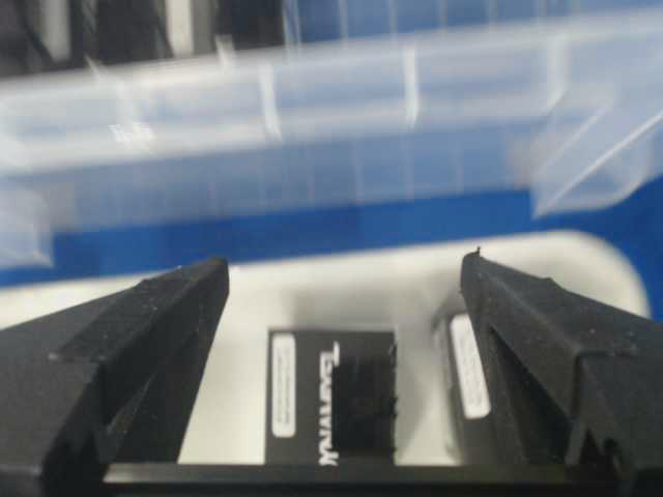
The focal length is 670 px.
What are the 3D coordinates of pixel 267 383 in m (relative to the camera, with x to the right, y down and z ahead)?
(-0.021, 0.045, 0.241)

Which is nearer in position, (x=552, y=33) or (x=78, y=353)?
(x=78, y=353)

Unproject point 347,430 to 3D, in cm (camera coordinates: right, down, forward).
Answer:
(0.7, 6.1, 23.7)

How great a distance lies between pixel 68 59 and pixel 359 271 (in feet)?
0.462

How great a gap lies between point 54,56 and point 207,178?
8.2 centimetres

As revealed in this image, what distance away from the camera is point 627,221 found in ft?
0.966

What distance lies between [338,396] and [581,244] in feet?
0.365

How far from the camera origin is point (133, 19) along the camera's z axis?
26.3 cm

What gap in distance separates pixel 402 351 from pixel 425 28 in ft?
0.481

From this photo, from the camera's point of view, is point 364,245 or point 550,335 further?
point 364,245

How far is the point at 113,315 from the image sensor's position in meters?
0.105

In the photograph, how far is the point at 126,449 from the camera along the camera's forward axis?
0.111m

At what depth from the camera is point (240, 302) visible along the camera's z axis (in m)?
0.276

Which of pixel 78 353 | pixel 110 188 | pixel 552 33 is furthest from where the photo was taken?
pixel 110 188

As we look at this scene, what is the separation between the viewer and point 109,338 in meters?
0.095

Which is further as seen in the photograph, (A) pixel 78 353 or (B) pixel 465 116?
(B) pixel 465 116

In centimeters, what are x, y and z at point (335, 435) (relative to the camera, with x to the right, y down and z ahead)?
(0.3, 6.2, 23.7)

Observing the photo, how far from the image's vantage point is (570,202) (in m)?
0.287

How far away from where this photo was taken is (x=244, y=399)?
29.3 centimetres

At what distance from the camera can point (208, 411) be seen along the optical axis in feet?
0.962

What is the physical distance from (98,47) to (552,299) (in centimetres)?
21.6

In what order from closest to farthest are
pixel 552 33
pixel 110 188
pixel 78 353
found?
1. pixel 78 353
2. pixel 552 33
3. pixel 110 188
